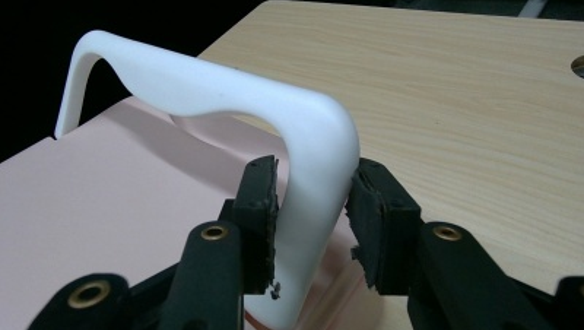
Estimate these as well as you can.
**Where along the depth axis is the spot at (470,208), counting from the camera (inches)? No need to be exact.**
around 11 inches

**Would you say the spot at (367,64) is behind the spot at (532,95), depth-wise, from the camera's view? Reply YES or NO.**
YES

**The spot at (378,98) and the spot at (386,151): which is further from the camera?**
the spot at (378,98)

